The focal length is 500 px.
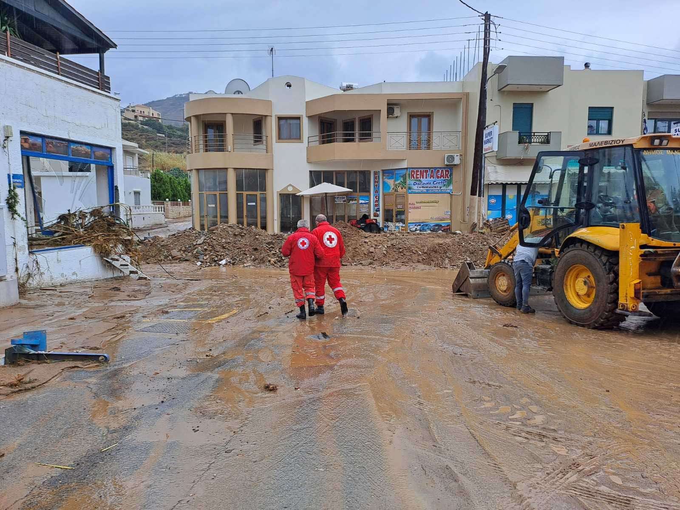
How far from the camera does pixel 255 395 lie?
4918 millimetres

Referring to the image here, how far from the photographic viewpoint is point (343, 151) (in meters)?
26.7

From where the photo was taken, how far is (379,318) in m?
8.53

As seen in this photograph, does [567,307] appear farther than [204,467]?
Yes

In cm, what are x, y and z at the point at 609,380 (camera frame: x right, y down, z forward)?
(281, 131, 525)

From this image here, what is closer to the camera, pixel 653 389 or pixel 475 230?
pixel 653 389

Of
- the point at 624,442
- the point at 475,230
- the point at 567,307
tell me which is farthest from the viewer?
the point at 475,230

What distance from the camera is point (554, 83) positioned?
965 inches

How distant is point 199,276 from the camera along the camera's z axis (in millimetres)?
14852

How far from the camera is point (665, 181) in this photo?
7066 mm

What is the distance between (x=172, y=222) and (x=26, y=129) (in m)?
35.4

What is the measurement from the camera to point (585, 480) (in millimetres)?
3322

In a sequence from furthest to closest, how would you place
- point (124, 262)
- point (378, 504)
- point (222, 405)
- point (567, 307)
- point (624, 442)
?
1. point (124, 262)
2. point (567, 307)
3. point (222, 405)
4. point (624, 442)
5. point (378, 504)

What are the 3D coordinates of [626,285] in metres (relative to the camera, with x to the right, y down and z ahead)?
(3.85, 0.41, 6.76)

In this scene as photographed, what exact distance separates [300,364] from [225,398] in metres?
1.21

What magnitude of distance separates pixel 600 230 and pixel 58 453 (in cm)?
723

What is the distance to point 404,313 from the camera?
8969 mm

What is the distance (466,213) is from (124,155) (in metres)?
33.7

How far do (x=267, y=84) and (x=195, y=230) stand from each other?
9280 millimetres

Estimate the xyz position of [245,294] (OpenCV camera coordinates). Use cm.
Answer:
(-212, 89, 1130)

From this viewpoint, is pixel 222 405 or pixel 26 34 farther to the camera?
pixel 26 34

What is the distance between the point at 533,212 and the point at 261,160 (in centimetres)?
2115

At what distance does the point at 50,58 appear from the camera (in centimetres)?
1160
